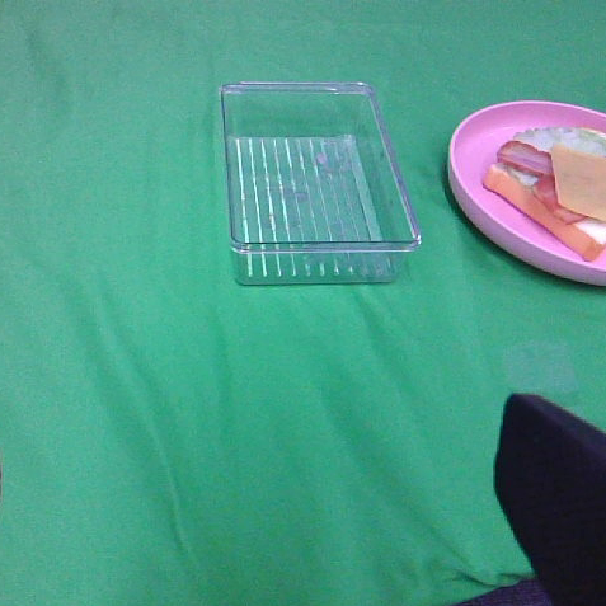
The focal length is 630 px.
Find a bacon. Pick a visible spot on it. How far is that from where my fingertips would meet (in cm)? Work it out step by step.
Where the fingertips would meet: at (246, 441), depth ≈ 12.1 cm
Bacon: at (518, 155), depth ≈ 53.0 cm
Ahead = object depth - fingertip depth = 53.0 - 12.1 = 40.9 cm
Right of the fingertips ≈ 22.9 cm
Down from the fingertips ≈ -13.3 cm
Distance = sqrt(ahead^2 + right^2 + down^2) = sqrt(40.9^2 + 22.9^2 + (-13.3)^2) = 48.7 cm
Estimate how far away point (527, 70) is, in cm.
67.1
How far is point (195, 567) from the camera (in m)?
0.336
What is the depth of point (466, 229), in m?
0.513
